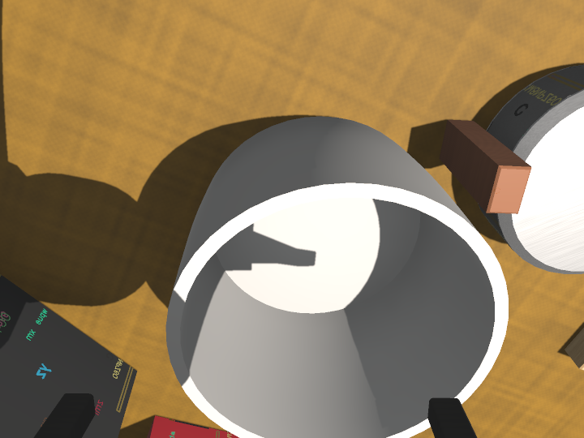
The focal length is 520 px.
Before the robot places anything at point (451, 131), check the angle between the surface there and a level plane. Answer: approx. 90°
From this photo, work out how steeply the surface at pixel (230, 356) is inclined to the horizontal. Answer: approx. 89°
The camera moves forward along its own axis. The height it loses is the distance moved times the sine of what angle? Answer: approx. 63°
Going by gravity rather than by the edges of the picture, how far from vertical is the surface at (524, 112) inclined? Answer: approx. 0°
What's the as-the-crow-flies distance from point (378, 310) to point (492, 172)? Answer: approx. 4 inches
